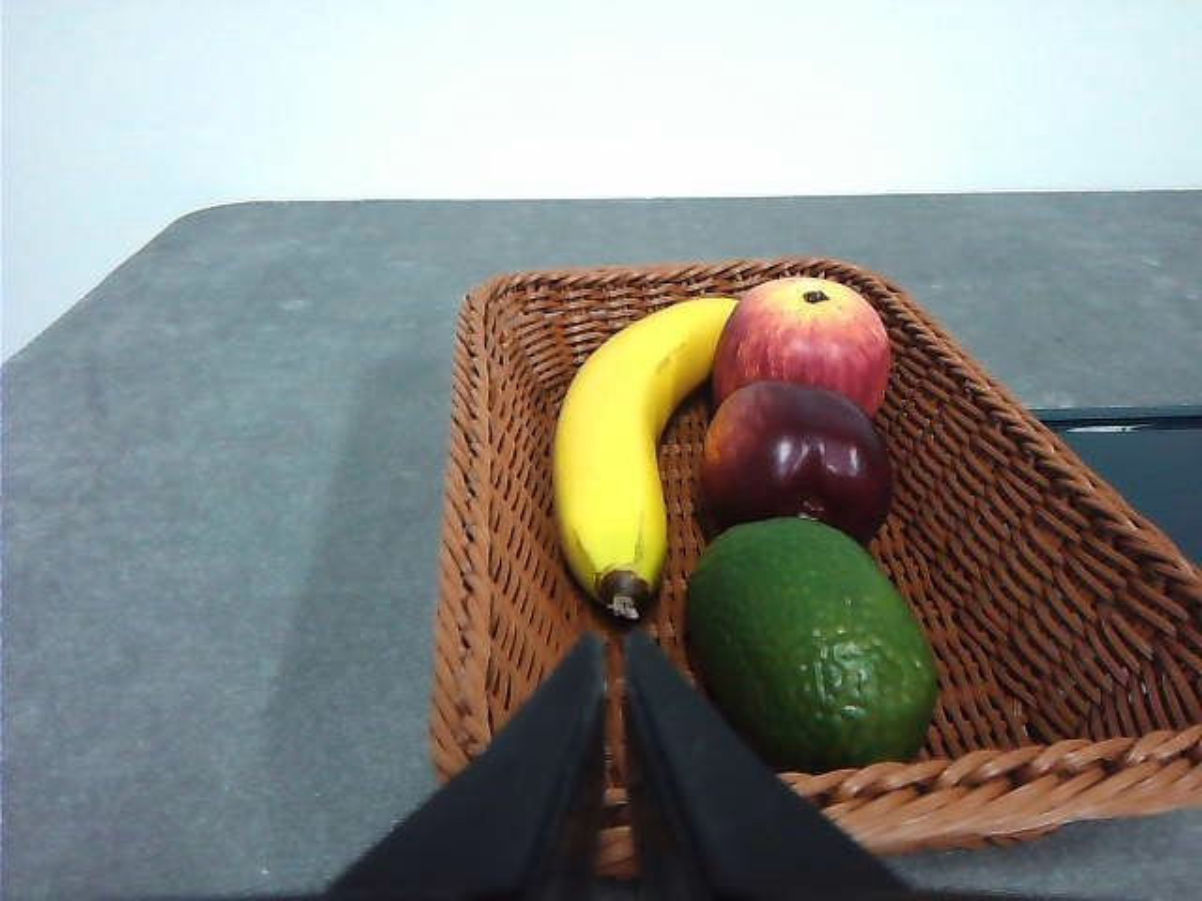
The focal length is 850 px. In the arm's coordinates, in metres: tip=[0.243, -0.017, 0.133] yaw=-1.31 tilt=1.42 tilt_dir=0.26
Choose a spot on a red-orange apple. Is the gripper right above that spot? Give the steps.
Red-orange apple: at (795, 329)
Where the gripper would land: below the image
Gap right in the image ~ 0.068 m
Gap up in the image ~ 0.212 m
Image right, in the arm's axes = (cos(yaw), sin(yaw)) = (cos(-1.31), sin(-1.31)) = (0.258, -0.966)
Image up, in the arm's axes = (-sin(yaw), cos(yaw)) = (0.966, 0.258)
Move = gap right * image right + gap up * image up = 0.068 * (0.258, -0.966) + 0.212 * (0.966, 0.258) = (0.222, -0.011) m
New position = tip + move = (0.243, -0.017) + (0.222, -0.011) = (0.465, -0.028) m
Length of the move = sqrt(0.222**2 + (-0.011)**2) = 0.222 m
Lined up (within 0.02 m)? 0.222 >= 0.02, so no
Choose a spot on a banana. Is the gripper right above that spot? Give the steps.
Banana: at (624, 395)
Where the gripper would land: below the image
Gap right in the image ~ 0.003 m
Gap up in the image ~ 0.205 m
Image right, in the arm's axes = (cos(yaw), sin(yaw)) = (cos(-1.31), sin(-1.31)) = (0.258, -0.966)
Image up, in the arm's axes = (-sin(yaw), cos(yaw)) = (0.966, 0.258)
Move = gap right * image right + gap up * image up = 0.003 * (0.258, -0.966) + 0.205 * (0.966, 0.258) = (0.199, 0.050) m
New position = tip + move = (0.243, -0.017) + (0.199, 0.050) = (0.442, 0.033) m
Length of the move = sqrt(0.199**2 + 0.050**2) = 0.205 m
Lined up (within 0.02 m)? 0.205 >= 0.02, so no
